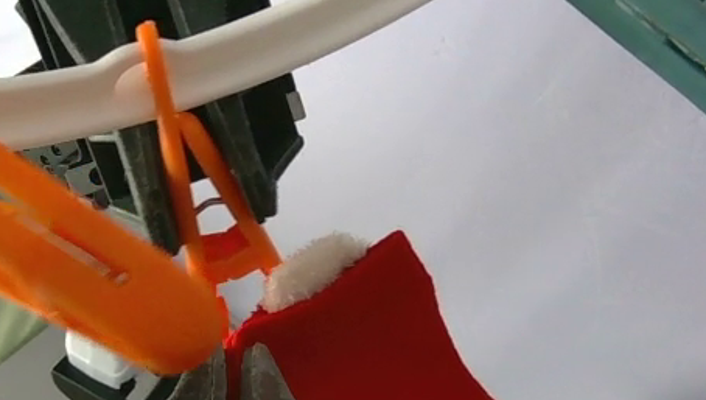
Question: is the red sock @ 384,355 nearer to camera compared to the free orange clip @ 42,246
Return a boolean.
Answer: false

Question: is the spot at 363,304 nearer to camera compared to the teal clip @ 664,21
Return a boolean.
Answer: false

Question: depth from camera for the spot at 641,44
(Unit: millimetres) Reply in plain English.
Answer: From the lens, the spot at 641,44 is about 145 mm away.

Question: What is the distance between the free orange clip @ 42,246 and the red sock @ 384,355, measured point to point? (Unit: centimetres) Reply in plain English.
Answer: From the free orange clip @ 42,246 to the red sock @ 384,355 it is 9.8 cm.

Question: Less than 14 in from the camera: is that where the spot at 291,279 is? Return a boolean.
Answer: true

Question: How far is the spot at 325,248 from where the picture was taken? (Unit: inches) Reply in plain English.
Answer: Along the camera's viewing axis, the spot at 325,248 is 6.8 in out.

